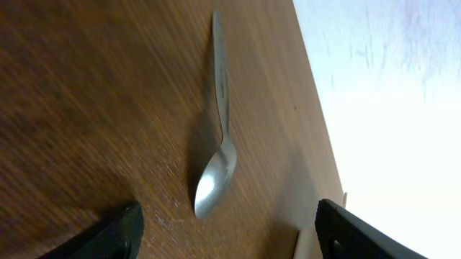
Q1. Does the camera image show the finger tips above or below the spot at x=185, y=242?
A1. above

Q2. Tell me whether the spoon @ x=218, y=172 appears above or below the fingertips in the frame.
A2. above

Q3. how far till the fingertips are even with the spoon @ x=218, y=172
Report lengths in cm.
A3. approximately 4.1 centimeters

